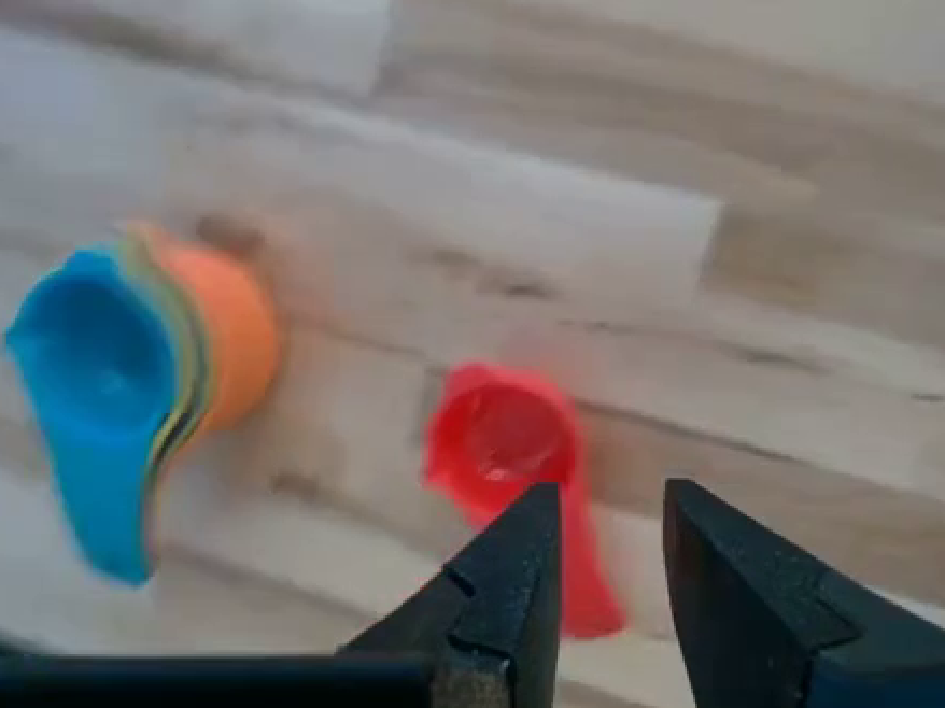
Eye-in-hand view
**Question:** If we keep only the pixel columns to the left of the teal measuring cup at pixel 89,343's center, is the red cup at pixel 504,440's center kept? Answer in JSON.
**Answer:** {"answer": "no"}

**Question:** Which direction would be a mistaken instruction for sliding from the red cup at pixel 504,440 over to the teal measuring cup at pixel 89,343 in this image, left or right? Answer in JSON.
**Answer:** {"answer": "right"}

